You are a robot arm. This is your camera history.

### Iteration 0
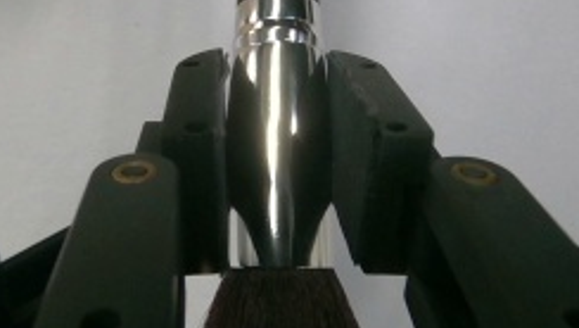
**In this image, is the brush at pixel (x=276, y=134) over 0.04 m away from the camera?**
yes


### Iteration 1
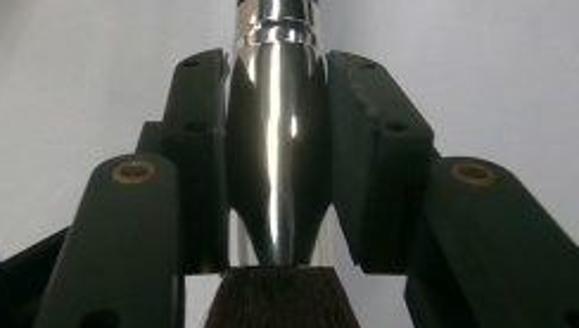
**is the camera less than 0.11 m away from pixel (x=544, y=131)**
no


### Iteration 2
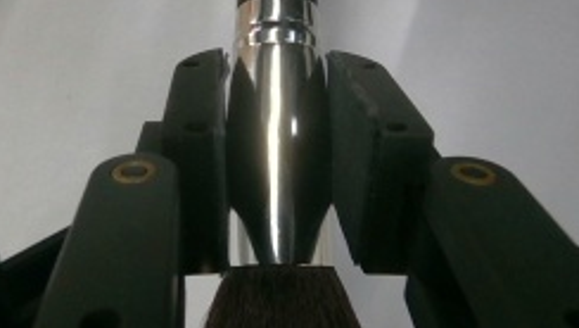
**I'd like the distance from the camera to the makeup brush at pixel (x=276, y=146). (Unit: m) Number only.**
0.098

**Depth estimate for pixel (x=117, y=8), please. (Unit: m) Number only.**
0.172

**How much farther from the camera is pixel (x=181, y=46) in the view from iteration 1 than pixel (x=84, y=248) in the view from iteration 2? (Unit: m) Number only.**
0.112

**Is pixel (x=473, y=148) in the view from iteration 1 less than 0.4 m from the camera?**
yes

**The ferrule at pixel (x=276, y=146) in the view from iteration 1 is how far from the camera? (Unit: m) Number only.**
0.098

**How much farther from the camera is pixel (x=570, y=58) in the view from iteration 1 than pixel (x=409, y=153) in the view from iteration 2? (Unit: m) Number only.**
0.092

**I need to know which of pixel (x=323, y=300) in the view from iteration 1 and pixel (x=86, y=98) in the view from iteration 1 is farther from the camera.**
pixel (x=86, y=98) in the view from iteration 1

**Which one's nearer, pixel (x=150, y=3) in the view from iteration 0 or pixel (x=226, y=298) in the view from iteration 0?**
pixel (x=226, y=298) in the view from iteration 0

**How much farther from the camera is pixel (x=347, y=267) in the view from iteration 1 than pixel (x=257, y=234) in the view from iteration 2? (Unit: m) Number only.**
0.067

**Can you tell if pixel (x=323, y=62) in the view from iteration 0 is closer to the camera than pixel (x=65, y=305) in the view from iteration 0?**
no

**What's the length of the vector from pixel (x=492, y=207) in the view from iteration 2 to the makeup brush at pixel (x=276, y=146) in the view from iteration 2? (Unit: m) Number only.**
0.040

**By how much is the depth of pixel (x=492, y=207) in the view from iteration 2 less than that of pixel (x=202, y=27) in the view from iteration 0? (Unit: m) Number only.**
0.097

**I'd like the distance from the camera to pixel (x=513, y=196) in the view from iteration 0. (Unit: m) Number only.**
0.077

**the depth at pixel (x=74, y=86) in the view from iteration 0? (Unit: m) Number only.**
0.170

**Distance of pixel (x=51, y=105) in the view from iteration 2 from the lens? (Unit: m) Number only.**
0.166

